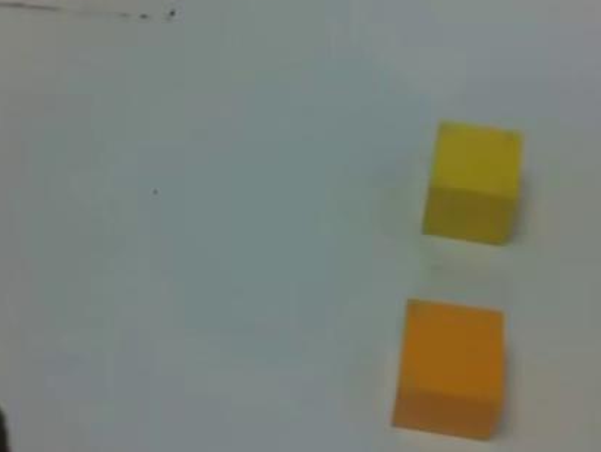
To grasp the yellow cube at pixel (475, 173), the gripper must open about 40 millimeters.
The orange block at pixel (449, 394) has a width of 39 millimeters.
